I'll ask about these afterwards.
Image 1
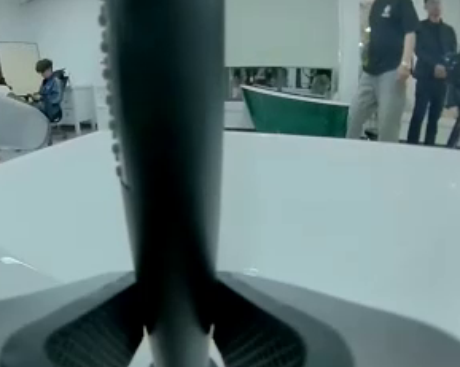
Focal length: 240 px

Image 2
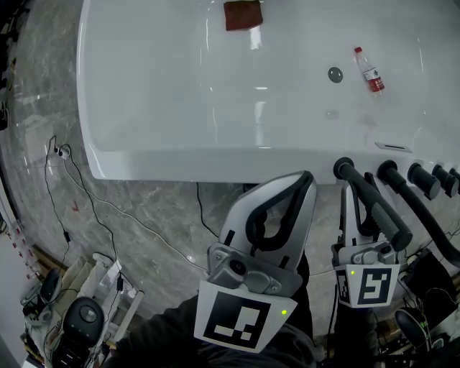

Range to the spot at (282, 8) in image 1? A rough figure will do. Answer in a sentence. The depth is 2.6 m.
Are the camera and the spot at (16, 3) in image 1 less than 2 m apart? Nope
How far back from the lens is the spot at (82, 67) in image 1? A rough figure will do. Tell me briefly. Approximately 3.2 m.
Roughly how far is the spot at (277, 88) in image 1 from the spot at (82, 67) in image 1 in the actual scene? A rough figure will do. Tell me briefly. Around 3.1 m, point to point.
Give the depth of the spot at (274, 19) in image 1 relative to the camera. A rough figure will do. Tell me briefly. 2.7 m, roughly.
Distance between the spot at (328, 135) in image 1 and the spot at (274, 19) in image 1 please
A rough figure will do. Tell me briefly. Close to 1.6 m.
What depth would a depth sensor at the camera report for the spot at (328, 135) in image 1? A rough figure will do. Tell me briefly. About 2.5 m from the camera.
